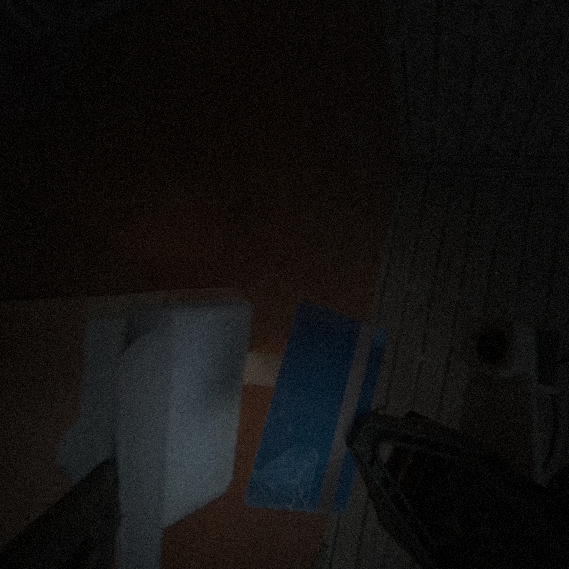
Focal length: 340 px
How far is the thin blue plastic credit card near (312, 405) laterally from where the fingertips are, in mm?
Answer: 11 to the right
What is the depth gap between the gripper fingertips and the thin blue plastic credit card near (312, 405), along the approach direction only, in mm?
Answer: 61
